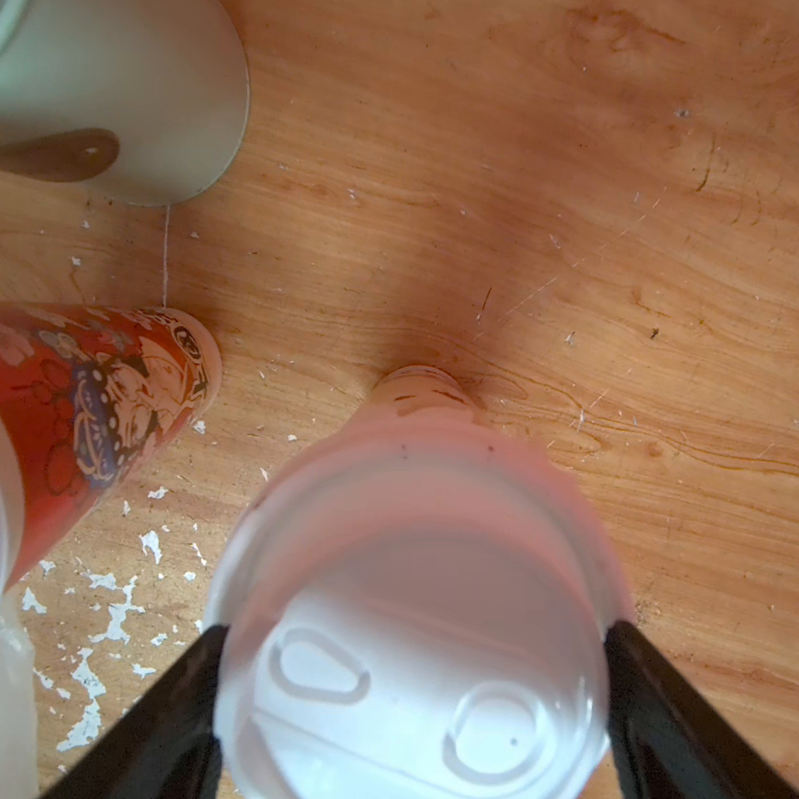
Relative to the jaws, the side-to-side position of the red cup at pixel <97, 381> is 10 centimeters to the left.
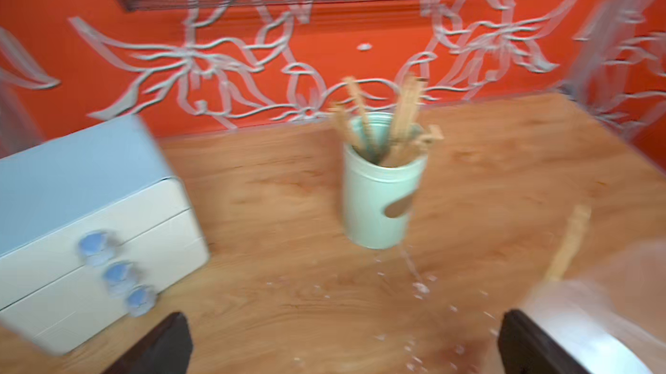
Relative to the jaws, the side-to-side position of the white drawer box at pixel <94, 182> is 24 centimeters to the left.
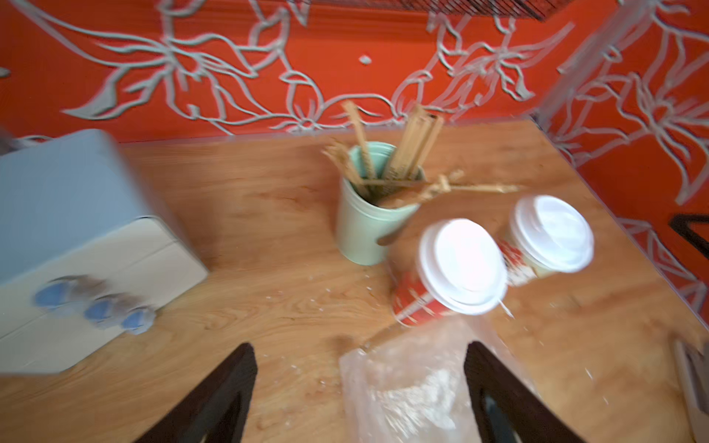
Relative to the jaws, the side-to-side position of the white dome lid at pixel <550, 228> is 21 centimeters to the right.
